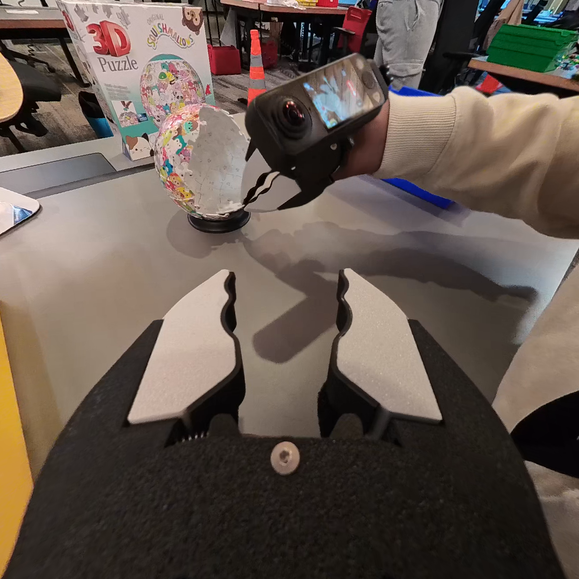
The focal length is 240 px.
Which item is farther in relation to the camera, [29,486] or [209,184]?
[209,184]

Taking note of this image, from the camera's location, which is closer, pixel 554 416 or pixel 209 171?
pixel 554 416

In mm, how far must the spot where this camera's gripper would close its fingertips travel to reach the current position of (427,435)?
103

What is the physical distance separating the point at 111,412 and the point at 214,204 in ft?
0.91

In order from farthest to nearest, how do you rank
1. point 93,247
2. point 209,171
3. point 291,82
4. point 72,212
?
point 72,212 → point 93,247 → point 209,171 → point 291,82

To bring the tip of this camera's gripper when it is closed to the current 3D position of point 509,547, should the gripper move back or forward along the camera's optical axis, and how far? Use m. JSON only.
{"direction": "back", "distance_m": 0.102}

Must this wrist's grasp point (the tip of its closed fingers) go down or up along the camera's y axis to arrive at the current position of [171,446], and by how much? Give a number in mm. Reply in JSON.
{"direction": "down", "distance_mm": 42}

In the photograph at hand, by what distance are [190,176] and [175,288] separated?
12.3 cm

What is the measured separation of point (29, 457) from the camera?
17.2cm

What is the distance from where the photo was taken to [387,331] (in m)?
0.09

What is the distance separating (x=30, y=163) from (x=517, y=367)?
732 millimetres

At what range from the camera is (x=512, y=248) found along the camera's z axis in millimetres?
357

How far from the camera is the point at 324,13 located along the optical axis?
2.25 m

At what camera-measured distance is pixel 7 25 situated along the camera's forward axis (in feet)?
4.02

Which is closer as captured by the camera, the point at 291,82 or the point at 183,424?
the point at 183,424

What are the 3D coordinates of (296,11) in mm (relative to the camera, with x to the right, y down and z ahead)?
(62, -2337, 2038)

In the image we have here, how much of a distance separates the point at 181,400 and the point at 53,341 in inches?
9.87

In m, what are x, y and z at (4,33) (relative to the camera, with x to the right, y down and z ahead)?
(-1.518, -1.365, 1.296)

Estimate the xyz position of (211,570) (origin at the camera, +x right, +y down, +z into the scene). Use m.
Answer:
(-0.012, 0.042, 0.037)

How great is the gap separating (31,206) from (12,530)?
14.98 inches

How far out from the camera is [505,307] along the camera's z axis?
0.938 feet

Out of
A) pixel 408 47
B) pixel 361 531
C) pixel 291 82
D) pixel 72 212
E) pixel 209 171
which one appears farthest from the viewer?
pixel 408 47

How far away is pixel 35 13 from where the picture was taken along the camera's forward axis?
1.42 meters

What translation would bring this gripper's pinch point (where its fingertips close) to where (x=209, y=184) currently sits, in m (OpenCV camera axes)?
(-0.091, -0.112, 0.139)

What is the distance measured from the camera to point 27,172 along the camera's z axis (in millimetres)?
403

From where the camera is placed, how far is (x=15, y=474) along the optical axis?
0.16 metres

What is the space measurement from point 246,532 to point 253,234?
12.87 inches
